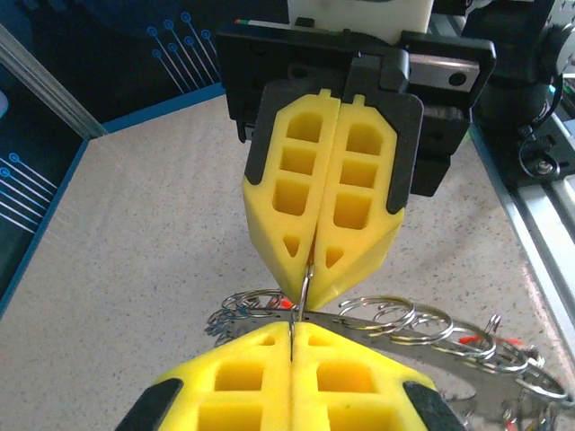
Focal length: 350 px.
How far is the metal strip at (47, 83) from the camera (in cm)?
71.4
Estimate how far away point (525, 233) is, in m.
0.332
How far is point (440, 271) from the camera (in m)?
0.339
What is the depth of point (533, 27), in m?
0.289
